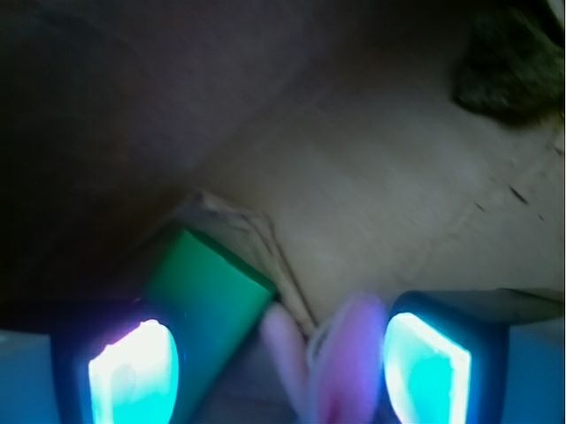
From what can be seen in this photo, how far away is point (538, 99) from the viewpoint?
3.87 inches

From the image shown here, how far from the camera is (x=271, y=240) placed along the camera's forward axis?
128mm
